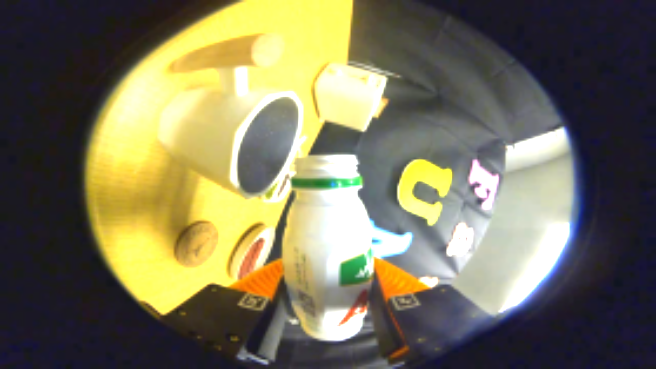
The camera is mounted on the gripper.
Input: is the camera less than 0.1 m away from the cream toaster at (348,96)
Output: No
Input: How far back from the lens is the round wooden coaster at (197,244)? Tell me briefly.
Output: The depth is 0.172 m.
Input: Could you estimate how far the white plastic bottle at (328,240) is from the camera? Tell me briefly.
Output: Approximately 0.079 m.
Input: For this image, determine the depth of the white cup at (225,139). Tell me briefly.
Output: Looks like 0.071 m.
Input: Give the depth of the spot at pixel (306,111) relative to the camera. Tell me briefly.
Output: 0.393 m or so.
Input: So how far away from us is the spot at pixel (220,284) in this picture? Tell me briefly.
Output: Its depth is about 0.268 m.
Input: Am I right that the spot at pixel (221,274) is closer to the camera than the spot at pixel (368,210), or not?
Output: Yes
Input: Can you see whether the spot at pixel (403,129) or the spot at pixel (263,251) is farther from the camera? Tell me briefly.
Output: The spot at pixel (403,129), it's more distant.
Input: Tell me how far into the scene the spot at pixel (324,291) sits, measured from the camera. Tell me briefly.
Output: Approximately 0.079 m.
